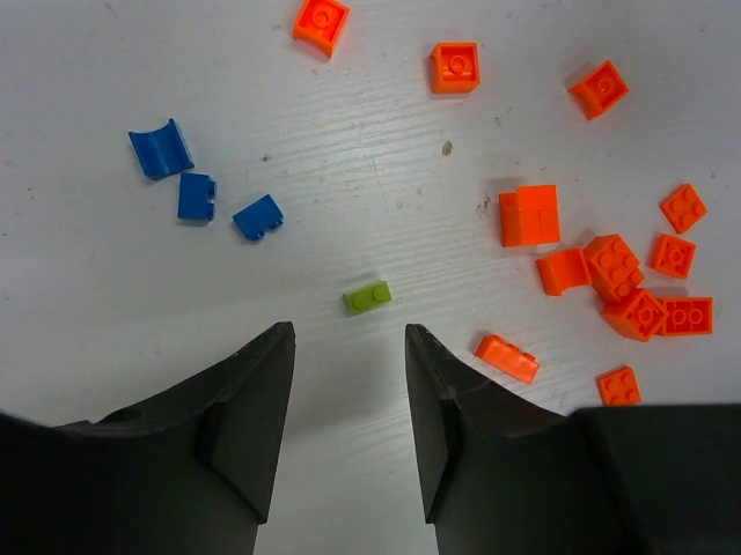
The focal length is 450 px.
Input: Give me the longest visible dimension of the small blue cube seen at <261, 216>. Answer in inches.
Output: 0.6 inches
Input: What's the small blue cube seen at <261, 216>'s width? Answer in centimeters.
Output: 1.1 centimeters
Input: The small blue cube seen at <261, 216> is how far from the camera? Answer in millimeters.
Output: 162 millimeters
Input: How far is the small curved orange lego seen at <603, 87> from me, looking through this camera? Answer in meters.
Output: 0.182 meters
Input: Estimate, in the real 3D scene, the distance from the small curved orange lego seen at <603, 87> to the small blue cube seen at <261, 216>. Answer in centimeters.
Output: 14.6 centimeters
